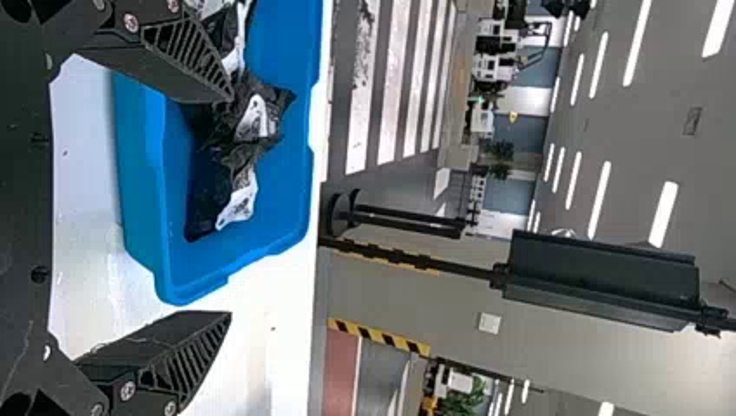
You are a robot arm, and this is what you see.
**How far are the point at column 502, row 208 and the point at column 452, row 241 from each other?
A. 93.0 ft B. 29.1 ft C. 16.2 ft D. 52.0 ft**
B

**Need depth of the point at column 606, row 276 from the camera.
A. 8.2 ft B. 5.1 ft**
B

**In this picture, how far from the camera is the point at column 452, row 241?
A. 9.6 ft B. 4.5 ft C. 20.7 ft D. 2.1 ft**
A

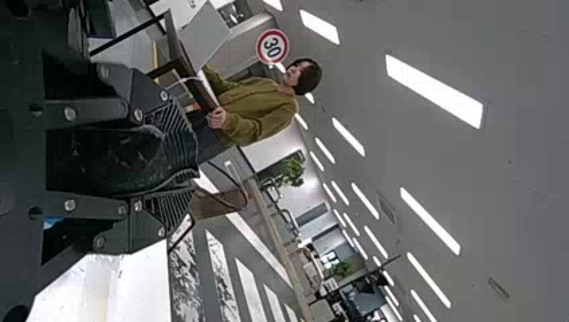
**How far are the point at column 467, row 138 and the point at column 419, row 57 from each other?
A. 5.4 ft B. 9.8 ft C. 1.6 ft D. 3.0 ft**
D

**Need depth of the point at column 540, row 22 from the camera.
A. 1.5 ft B. 2.8 ft C. 5.4 ft D. 0.8 ft**
C

**In this picture, how far from the camera is the point at column 419, row 57?
A. 6.1 ft B. 13.9 ft C. 9.2 ft**
C

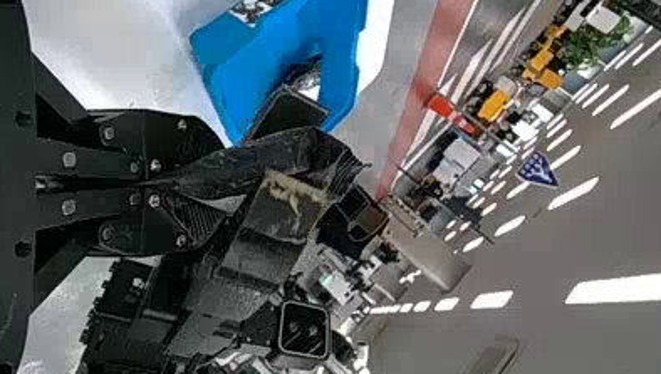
**How far are the point at column 611, row 312 and the point at column 155, row 83 from each other?
A. 8.5 ft B. 12.1 ft C. 17.2 ft D. 6.0 ft**
B

**Need depth of the point at column 155, row 83 from the camera.
A. 0.5 ft B. 0.8 ft C. 1.3 ft**
C

**In this picture, how far from the camera is the point at column 633, row 190?
A. 8.1 ft B. 20.5 ft C. 5.1 ft D. 12.9 ft**
D

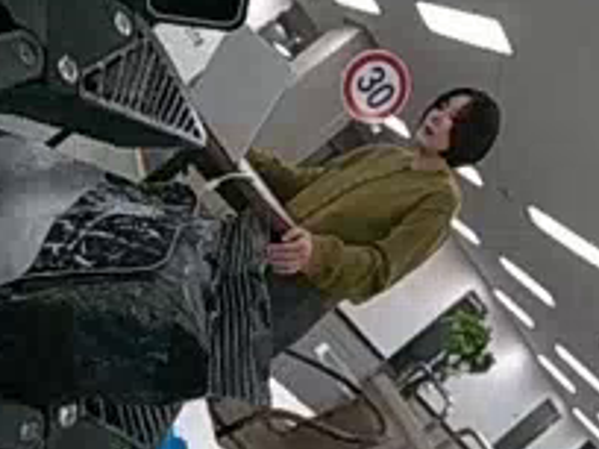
**How far are the point at column 233, row 71 and the point at column 512, row 277 from each other?
A. 11.9 ft B. 21.5 ft**
B

**Need depth of the point at column 512, row 277 from the camera.
A. 24.2 ft B. 14.1 ft**
A

**In this picture, how far from the camera is the point at column 248, row 66?
A. 1.4 ft B. 4.8 ft C. 2.6 ft**
B

